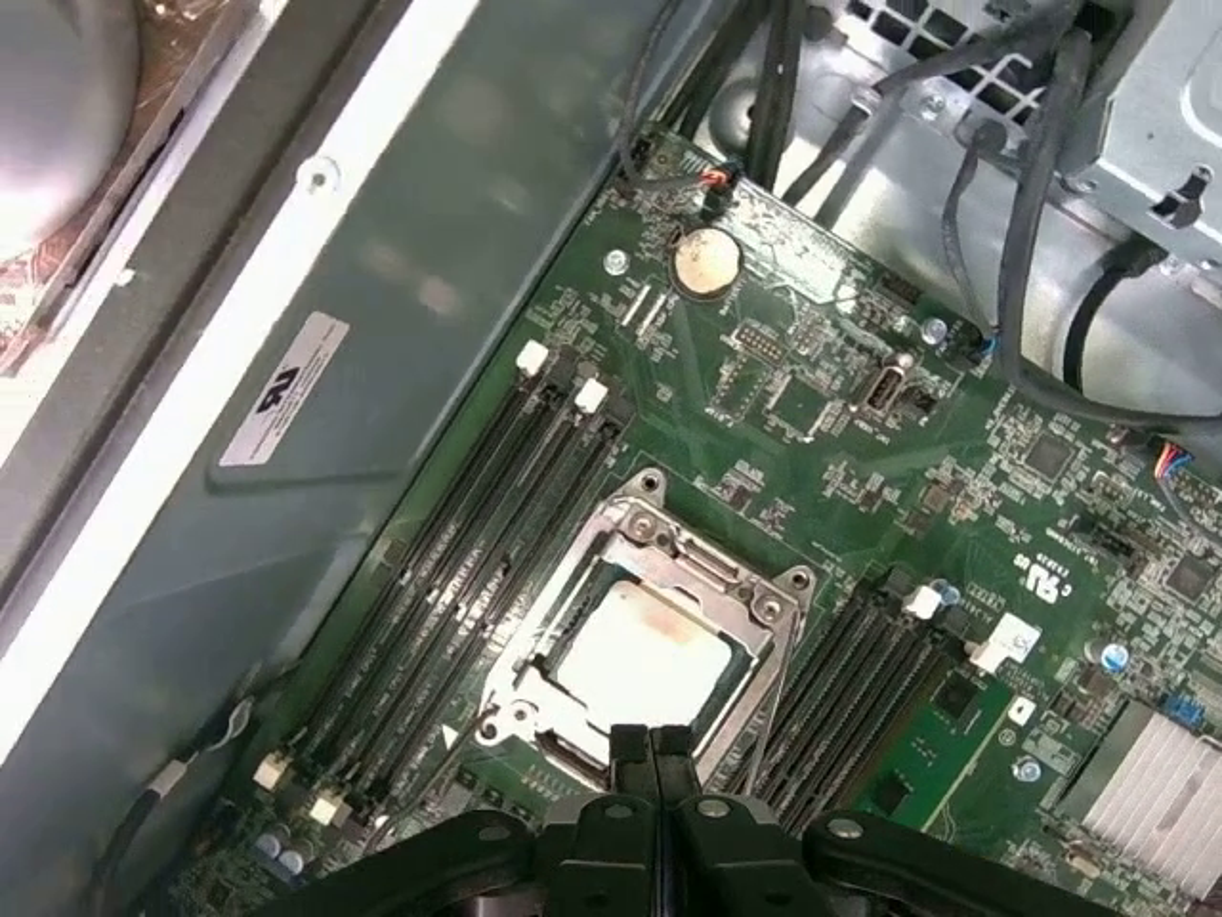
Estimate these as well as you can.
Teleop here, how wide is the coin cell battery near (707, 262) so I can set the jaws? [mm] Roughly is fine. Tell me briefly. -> Best guess: 20 millimetres.
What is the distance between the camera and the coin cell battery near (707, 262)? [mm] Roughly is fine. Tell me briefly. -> Somewhere near 230 millimetres.
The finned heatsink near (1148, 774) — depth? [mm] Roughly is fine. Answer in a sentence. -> That's 227 millimetres.
